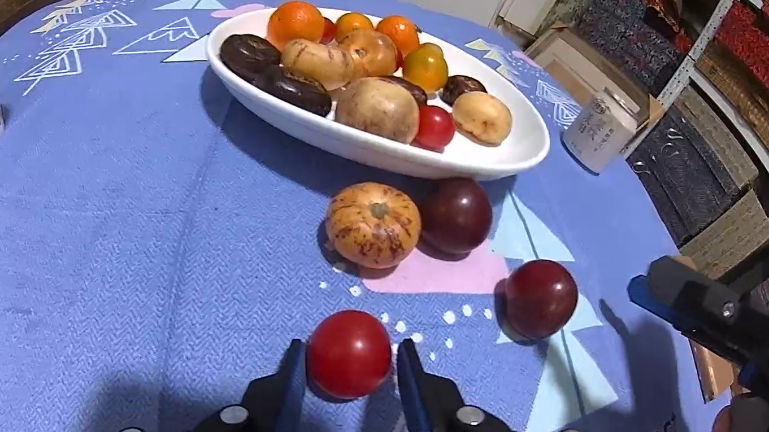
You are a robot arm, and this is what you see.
Looking through the camera, the drink can is about 0.28 m away.
The red tomato is approximately 0.03 m in width.
The camera is separated from the red tomato by 0.11 m.
The estimated width of the speckled orange fruit is 0.04 m.
